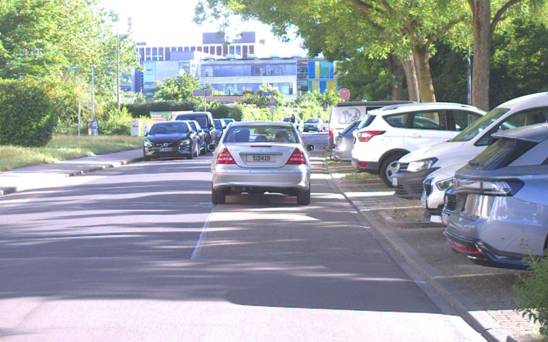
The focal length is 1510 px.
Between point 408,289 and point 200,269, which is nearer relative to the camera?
point 408,289

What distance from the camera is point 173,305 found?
12873mm

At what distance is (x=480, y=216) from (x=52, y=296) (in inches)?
155

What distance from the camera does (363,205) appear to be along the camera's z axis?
27.9 metres

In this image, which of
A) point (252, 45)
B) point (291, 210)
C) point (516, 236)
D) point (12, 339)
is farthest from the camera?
point (252, 45)

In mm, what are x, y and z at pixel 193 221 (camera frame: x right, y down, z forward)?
(-1251, 777, 23434)

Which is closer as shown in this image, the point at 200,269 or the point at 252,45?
the point at 200,269

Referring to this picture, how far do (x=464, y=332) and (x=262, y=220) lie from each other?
1189 cm

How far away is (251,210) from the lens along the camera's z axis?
25765 mm

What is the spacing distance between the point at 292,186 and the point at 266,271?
28.8 feet

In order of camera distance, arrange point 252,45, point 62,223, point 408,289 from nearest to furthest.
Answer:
point 408,289, point 62,223, point 252,45

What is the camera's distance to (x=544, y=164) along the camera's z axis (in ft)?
43.7

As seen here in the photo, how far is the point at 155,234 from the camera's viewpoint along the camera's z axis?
20589mm

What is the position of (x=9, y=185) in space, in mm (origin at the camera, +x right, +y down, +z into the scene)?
(-6397, 360, 36305)

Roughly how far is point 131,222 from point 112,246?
4.34 meters

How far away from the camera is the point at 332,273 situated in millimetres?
15836

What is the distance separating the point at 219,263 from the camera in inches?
655

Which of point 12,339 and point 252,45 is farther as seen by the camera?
point 252,45

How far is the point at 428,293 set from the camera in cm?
1433

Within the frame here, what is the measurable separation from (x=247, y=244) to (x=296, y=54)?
30561 mm

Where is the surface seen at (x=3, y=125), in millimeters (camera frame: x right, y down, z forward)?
(-10319, -1727, 57313)

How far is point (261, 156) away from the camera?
2448 cm

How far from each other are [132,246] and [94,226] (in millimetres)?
3508
